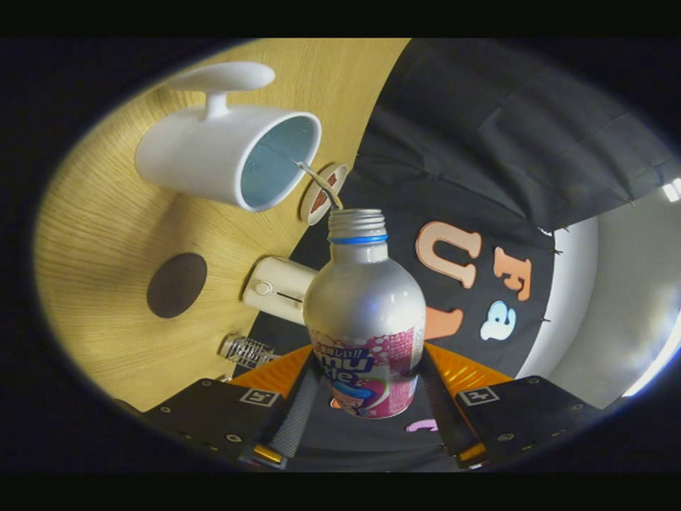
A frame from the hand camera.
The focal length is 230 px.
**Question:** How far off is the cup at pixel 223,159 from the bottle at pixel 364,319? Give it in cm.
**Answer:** 10.3

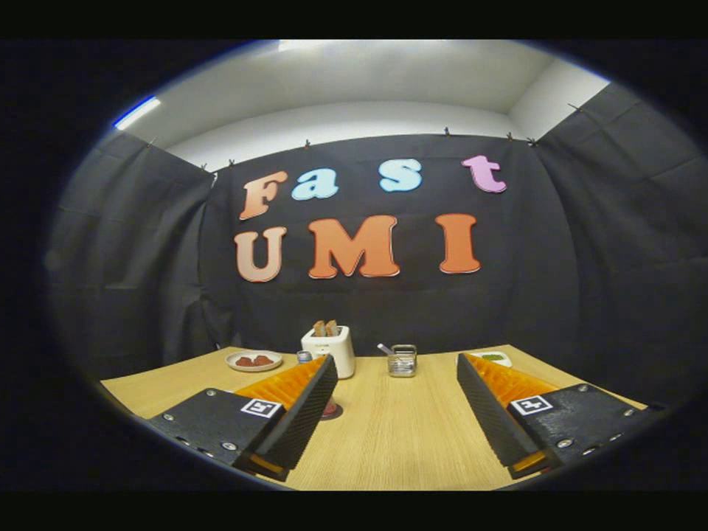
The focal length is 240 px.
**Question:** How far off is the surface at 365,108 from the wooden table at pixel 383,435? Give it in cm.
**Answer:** 202.5

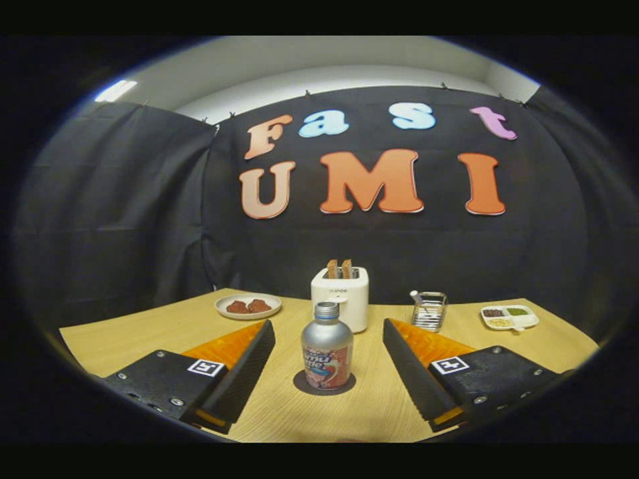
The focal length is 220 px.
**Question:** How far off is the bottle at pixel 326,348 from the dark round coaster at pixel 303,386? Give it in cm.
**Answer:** 12.0

